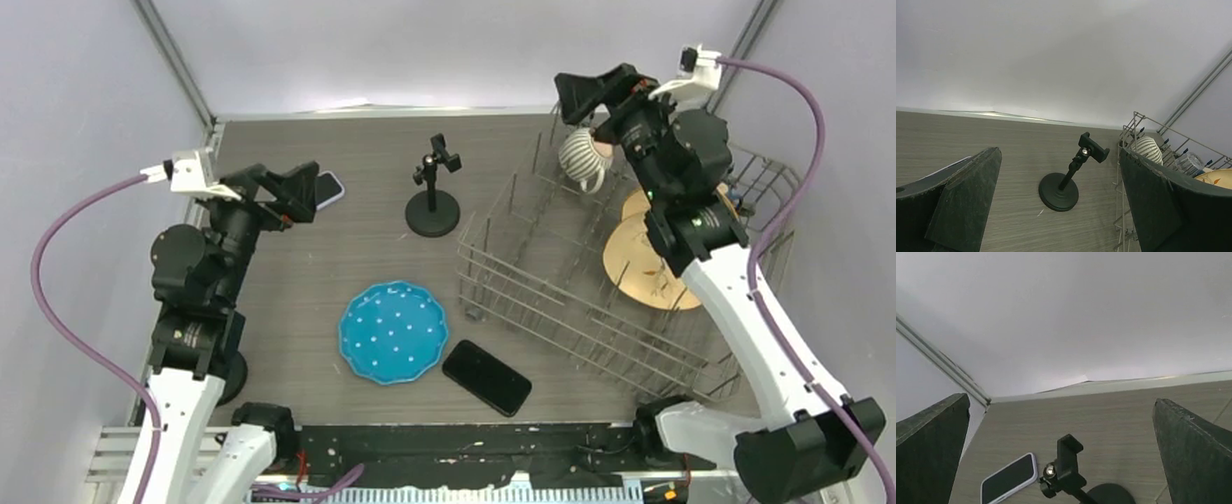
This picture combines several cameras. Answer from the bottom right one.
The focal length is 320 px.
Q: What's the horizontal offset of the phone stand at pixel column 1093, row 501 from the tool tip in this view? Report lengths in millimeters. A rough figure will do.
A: The horizontal offset in the image from the tool tip to the phone stand at pixel column 1093, row 501 is 48 millimetres to the right.
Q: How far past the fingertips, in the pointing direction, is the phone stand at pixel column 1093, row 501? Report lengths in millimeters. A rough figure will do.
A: For the fingertips to be even with the phone stand at pixel column 1093, row 501, the arm must advance 86 millimetres.
